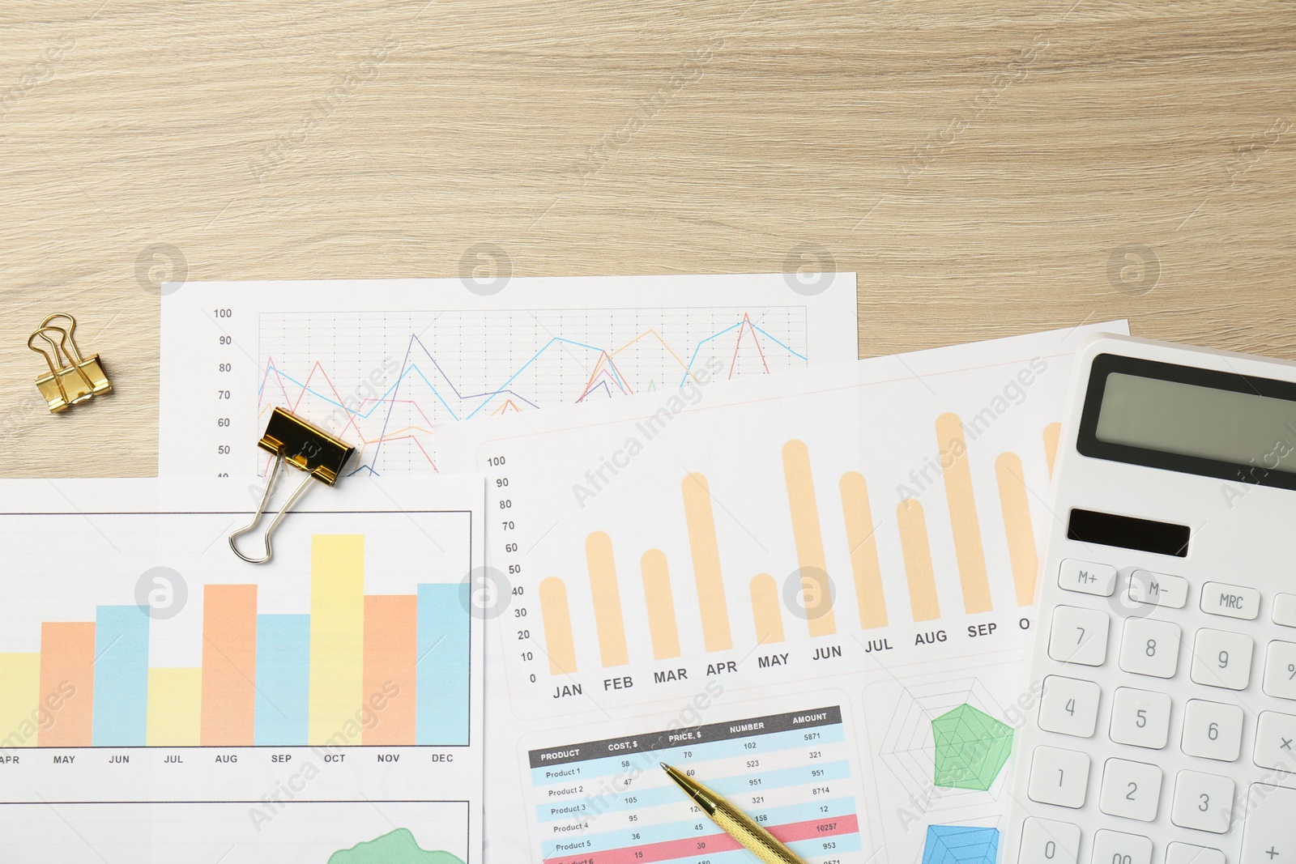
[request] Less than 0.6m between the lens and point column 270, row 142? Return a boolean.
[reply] true
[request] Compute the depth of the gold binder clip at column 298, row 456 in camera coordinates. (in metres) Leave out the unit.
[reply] 0.269
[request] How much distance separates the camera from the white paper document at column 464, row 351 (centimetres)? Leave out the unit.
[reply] 27.6
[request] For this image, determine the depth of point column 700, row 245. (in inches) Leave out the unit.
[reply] 10.9
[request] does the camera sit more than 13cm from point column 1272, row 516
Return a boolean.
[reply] true
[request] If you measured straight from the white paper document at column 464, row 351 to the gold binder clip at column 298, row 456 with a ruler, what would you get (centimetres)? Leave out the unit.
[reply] 5.8
